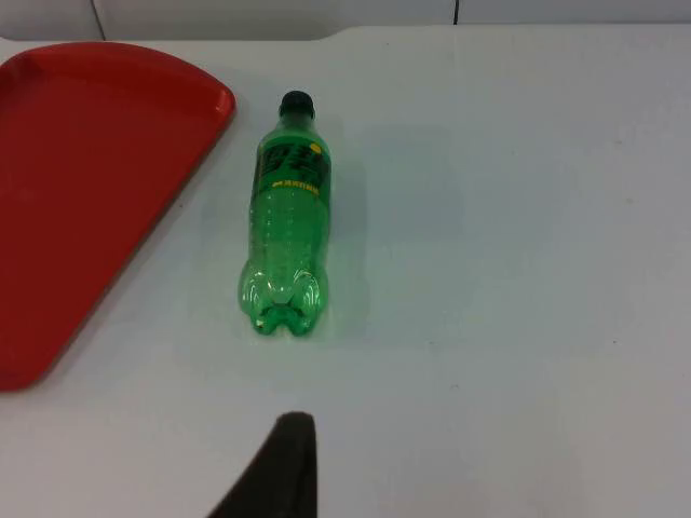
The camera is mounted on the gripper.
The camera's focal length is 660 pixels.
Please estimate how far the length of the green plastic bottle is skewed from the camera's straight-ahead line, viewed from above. 3 degrees
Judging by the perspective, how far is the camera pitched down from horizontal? 49 degrees
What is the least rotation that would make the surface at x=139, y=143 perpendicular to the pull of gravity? 1 degree
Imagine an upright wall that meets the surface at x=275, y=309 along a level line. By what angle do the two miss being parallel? 10 degrees
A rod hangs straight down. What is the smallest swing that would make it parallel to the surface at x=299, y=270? 69 degrees
